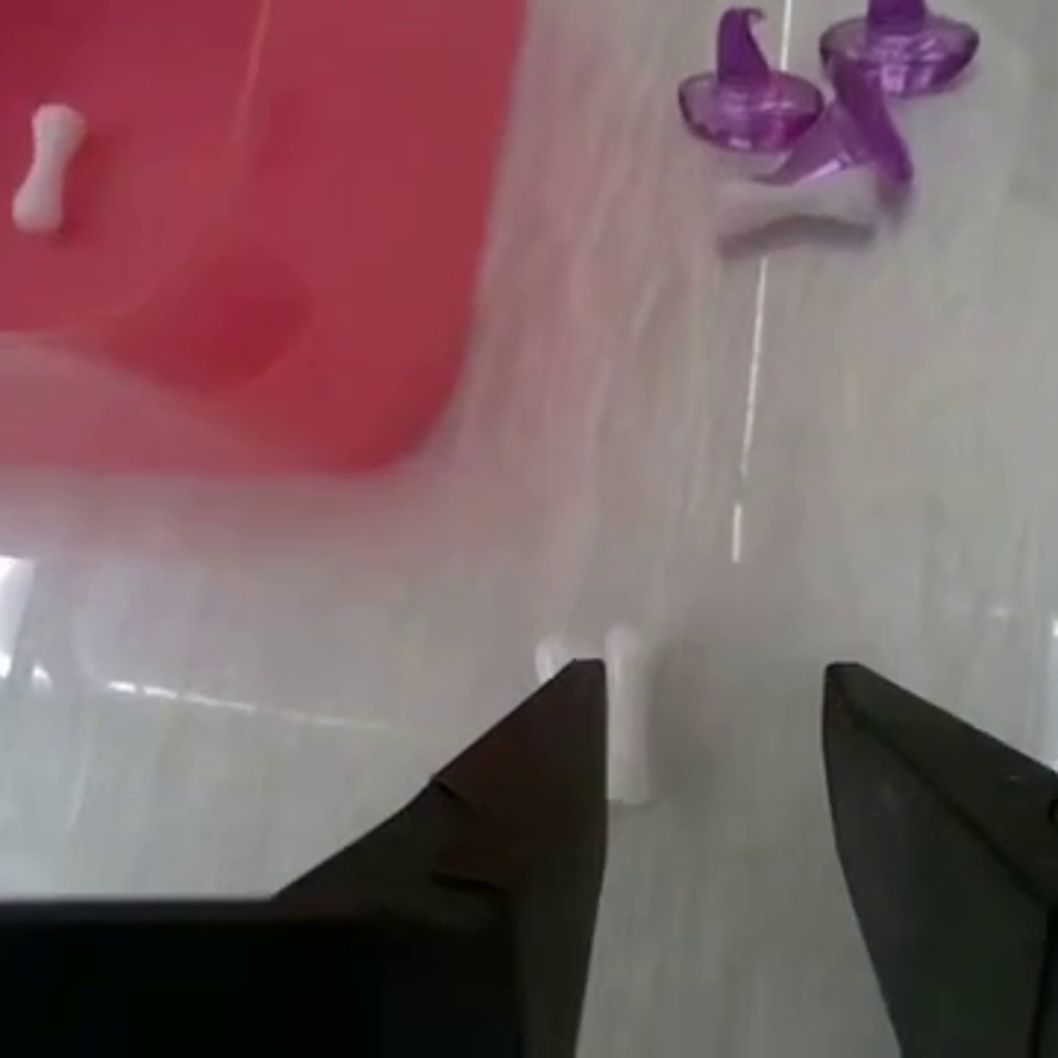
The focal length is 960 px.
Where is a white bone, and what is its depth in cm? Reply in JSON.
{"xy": [57, 119], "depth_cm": 18.1}
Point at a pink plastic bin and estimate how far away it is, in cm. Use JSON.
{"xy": [221, 336], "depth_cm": 10.0}
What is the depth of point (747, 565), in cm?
13.9
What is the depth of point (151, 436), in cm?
13.3
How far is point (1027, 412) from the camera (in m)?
0.135
